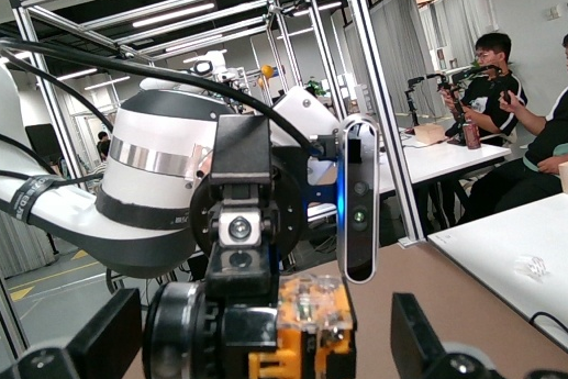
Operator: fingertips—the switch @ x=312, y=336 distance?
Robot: 21 millimetres
